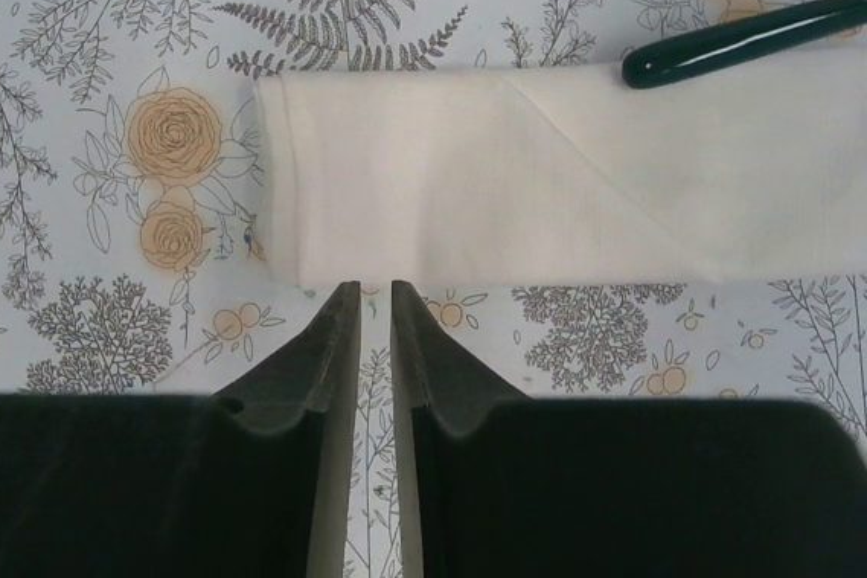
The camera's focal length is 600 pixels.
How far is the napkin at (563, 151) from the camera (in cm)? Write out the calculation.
Actual size: about 8.2 cm
Opposite edges: (558, 70), (572, 283)
Size in the image = sqrt((572 - 558)^2 + (283 - 70)^2) = 213 px
Depth = focal length * actual size / size in the image = 600 * 8.2 / 213 = 23.1 cm
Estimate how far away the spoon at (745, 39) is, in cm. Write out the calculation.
Actual size: about 1.5 cm
Opposite edges: (740, 20), (751, 59)
Size in the image = sqrt((751 - 740)^2 + (59 - 20)^2) = 41 px
Depth = focal length * actual size / size in the image = 600 * 1.5 / 41 = 22.0 cm
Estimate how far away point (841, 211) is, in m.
0.220
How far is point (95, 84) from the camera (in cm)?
24.4
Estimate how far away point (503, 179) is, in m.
0.226
